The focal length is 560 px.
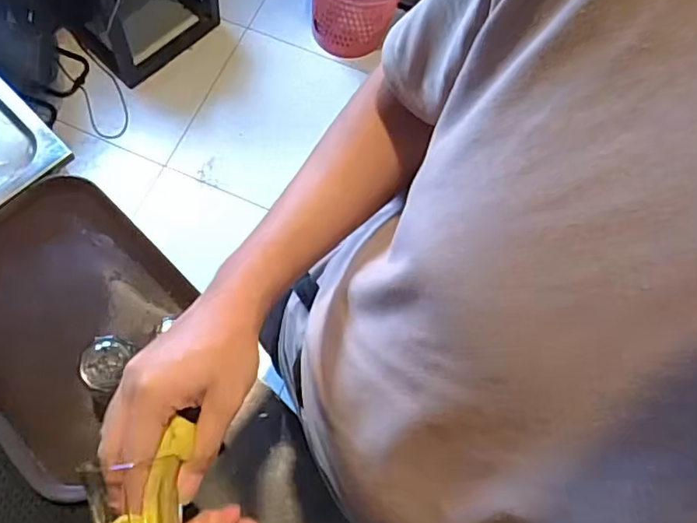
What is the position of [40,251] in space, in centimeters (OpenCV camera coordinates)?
(-45.1, -1.3, 77.6)

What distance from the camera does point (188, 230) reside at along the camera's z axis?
151.2 centimetres

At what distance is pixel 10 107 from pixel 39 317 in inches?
13.37

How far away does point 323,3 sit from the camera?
1.568 meters

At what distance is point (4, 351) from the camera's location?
2.428 ft

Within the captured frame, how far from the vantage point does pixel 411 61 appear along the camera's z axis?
1.211 feet

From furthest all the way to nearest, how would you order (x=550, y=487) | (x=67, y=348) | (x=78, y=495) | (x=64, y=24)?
(x=64, y=24), (x=67, y=348), (x=78, y=495), (x=550, y=487)

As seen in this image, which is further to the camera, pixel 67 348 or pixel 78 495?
pixel 67 348

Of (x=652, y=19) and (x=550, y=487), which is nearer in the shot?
(x=652, y=19)

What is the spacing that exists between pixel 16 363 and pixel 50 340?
51mm

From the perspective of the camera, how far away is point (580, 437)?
25.7 cm

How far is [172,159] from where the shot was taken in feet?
5.277

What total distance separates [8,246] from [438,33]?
69.5 cm

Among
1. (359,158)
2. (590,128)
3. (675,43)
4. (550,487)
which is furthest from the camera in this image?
(359,158)

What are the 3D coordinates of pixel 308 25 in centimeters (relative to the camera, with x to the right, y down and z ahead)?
(-13.3, -77.3, 177.8)

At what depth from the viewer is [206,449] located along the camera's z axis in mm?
377

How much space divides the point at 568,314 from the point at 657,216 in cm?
5.2

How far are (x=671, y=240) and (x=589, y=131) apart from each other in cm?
5.0

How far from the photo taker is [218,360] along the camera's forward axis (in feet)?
1.241

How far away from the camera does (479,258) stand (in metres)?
0.271

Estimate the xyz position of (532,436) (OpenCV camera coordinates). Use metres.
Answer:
(0.079, 0.076, 0.274)

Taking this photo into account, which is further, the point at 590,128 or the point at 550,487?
the point at 550,487

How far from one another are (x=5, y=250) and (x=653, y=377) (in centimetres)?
80.1
